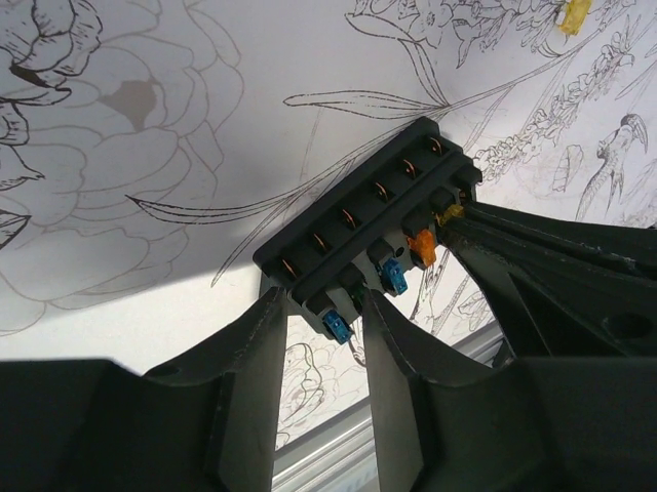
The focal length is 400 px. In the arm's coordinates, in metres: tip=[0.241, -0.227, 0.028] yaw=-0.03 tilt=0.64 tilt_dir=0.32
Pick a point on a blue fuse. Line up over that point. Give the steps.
Blue fuse: at (336, 325)
Going straight down, the gripper lands at: (312, 295)
Gap right in the picture ~ 0.005 m
Gap up in the picture ~ -0.013 m
Picture right, in the arm's axes = (cos(yaw), sin(yaw)) = (cos(-0.03), sin(-0.03)) = (1.000, -0.030)
Picture up, in the arm's axes = (-sin(yaw), cos(yaw)) = (0.030, 1.000)
Move = gap right * picture right + gap up * picture up = 0.005 * (1.000, -0.030) + (-0.013) * (0.030, 1.000) = (0.005, -0.013) m
New position = tip + move = (0.241, -0.227) + (0.005, -0.013) = (0.246, -0.240) m
Distance to move = sqrt(0.005**2 + (-0.013)**2) = 0.014 m
Lined up already (within 0.02 m)? 0.014 < 0.02, so yes
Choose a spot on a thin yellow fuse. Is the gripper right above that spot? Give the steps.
Thin yellow fuse: at (571, 19)
Going straight down, the gripper lands at: (312, 295)
Gap right in the picture ~ 0.162 m
Gap up in the picture ~ 0.075 m
Picture right, in the arm's axes = (cos(yaw), sin(yaw)) = (cos(-0.03), sin(-0.03)) = (1.000, -0.030)
Picture up, in the arm's axes = (-sin(yaw), cos(yaw)) = (0.030, 1.000)
Move = gap right * picture right + gap up * picture up = 0.162 * (1.000, -0.030) + 0.075 * (0.030, 1.000) = (0.164, 0.070) m
New position = tip + move = (0.241, -0.227) + (0.164, 0.070) = (0.405, -0.157) m
Distance to move = sqrt(0.164**2 + 0.070**2) = 0.178 m
Lined up (within 0.02 m)? 0.178 >= 0.02, so no
